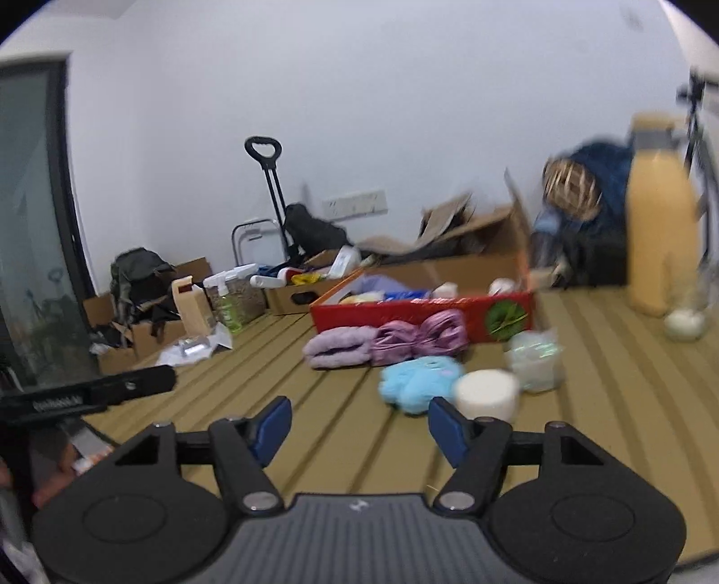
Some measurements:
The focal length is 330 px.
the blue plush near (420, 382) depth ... 32 cm
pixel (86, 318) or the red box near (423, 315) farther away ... Pixel (86, 318)
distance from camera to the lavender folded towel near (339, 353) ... 44 cm
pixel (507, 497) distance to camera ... 5 cm
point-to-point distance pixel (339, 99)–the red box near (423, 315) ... 104 cm
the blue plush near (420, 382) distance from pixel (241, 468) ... 27 cm
